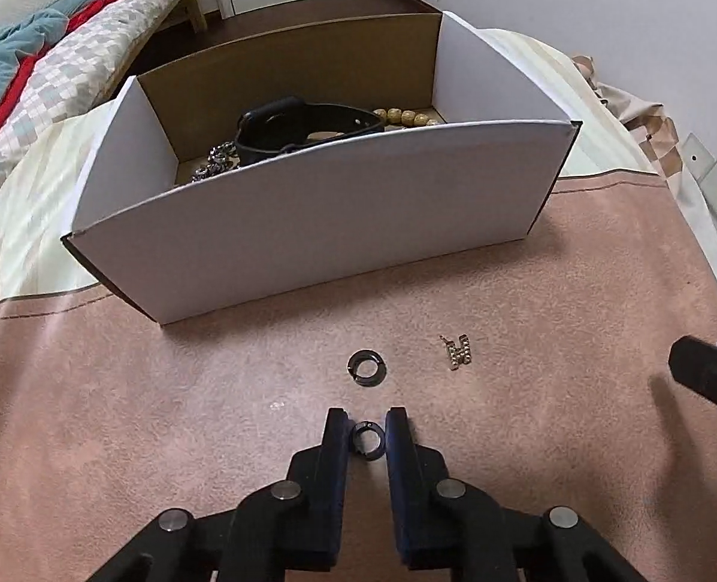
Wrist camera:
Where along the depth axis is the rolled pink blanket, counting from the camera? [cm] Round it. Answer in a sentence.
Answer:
This photo doesn't show any rolled pink blanket.
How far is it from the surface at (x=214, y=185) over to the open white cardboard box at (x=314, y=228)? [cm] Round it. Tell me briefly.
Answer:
Close to 4 cm.
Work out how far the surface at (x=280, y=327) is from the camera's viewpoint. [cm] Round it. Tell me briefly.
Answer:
15 cm from the camera.
